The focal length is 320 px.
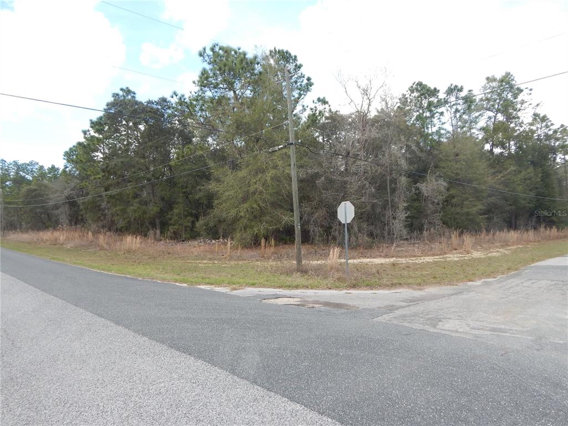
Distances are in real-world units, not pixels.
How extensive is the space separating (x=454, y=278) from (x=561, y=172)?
5366 centimetres

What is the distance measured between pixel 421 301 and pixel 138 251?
2159 centimetres

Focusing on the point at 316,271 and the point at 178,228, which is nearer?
the point at 316,271

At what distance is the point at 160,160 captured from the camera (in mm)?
35406

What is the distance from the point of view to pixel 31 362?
4.00 meters

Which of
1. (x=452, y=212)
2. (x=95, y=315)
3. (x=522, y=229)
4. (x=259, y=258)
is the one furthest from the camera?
(x=522, y=229)

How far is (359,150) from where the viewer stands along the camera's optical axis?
957 inches

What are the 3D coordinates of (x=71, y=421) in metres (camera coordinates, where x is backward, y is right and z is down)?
(-2.72, -1.79, 1.75)

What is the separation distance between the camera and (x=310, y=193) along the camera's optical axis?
25.9 m

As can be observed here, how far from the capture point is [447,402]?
2.96 metres

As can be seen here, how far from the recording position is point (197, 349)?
4266mm

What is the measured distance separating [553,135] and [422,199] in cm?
2809

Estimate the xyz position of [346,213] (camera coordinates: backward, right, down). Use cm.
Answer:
(-1127, 219, 1)

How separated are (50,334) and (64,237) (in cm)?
3608

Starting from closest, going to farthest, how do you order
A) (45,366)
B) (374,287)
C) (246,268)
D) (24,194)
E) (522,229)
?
(45,366), (374,287), (246,268), (522,229), (24,194)

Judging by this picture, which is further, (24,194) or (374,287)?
(24,194)

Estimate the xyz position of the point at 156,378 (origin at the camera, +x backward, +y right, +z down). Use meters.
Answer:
(-3.45, -1.37, 1.77)

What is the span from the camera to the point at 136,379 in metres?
3.45

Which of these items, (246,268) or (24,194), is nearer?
(246,268)

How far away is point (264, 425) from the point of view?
2.60 meters

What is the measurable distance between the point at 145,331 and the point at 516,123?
5203cm

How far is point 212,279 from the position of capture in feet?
37.9

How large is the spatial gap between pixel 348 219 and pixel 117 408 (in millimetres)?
9198
